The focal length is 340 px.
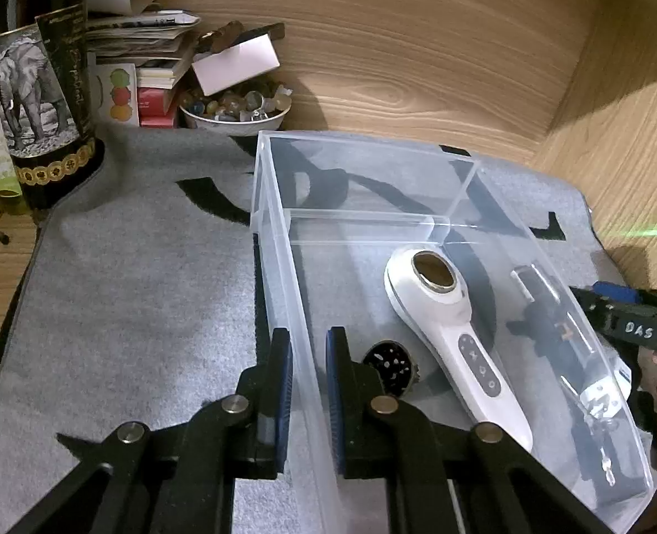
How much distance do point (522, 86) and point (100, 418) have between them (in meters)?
0.565

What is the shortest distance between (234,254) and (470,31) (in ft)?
1.234

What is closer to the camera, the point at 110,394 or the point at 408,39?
the point at 110,394

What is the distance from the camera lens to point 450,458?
67 mm

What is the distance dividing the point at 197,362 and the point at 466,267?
0.649 feet

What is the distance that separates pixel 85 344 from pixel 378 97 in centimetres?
38.7

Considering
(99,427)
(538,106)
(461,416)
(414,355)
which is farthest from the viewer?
(538,106)

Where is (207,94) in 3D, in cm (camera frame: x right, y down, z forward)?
(-10.4, -15.0, 25.5)

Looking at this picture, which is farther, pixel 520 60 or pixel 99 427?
pixel 520 60

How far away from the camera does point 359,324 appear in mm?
204

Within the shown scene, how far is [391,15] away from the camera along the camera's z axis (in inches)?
11.58

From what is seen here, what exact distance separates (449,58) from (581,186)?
264mm

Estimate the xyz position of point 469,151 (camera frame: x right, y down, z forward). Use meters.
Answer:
(0.188, -0.150, 0.405)

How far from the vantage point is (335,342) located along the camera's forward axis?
11.0 centimetres

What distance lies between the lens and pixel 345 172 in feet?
0.699

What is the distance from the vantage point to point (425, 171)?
226 mm

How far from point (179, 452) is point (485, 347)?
0.671 feet

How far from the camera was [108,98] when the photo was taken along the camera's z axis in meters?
0.206

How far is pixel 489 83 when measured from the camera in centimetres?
37.1

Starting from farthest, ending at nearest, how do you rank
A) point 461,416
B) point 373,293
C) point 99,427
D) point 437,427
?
point 373,293 → point 461,416 → point 99,427 → point 437,427

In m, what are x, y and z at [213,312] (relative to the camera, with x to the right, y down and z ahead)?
(-0.065, 0.026, 0.185)

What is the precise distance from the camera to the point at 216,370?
0.163m
